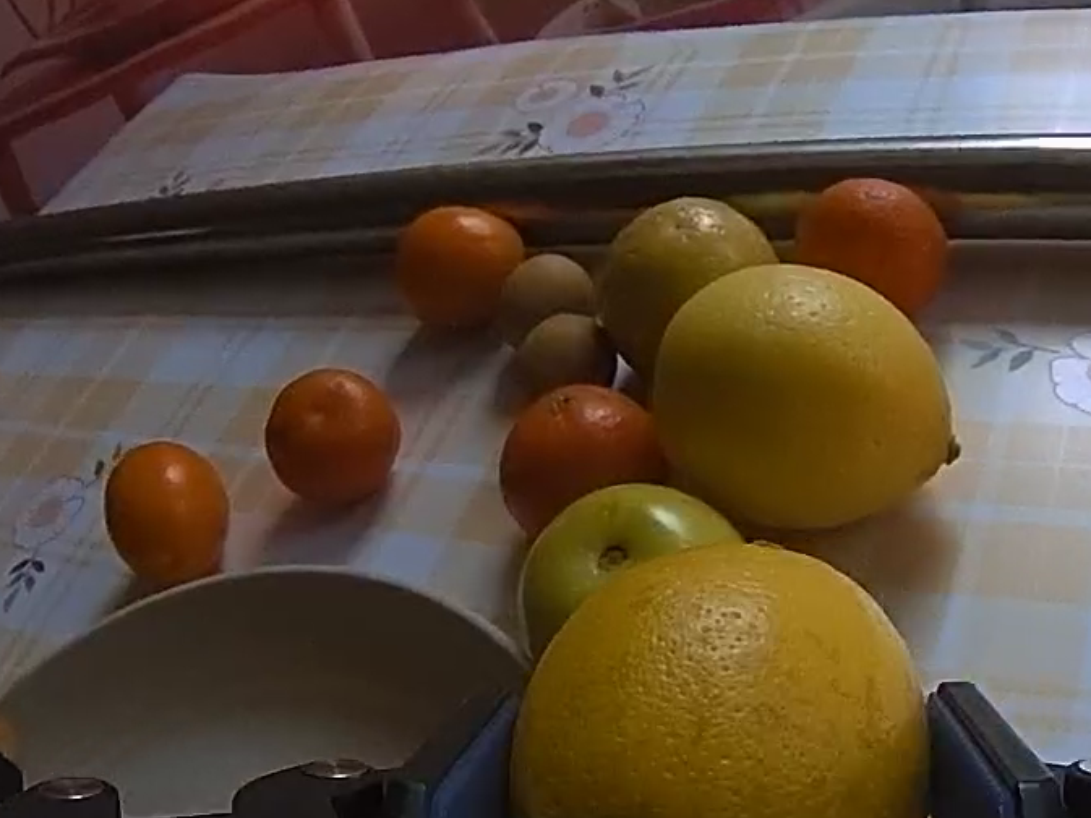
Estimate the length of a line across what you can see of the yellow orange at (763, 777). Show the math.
Actual span: about 4.4 cm
Edges: (510, 755), (925, 792)
Span in the image = sqrt((925 - 510)^2 + (792 - 755)^2) = 417 px
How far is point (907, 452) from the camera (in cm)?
24.1
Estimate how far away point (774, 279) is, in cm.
24.7
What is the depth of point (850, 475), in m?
0.239
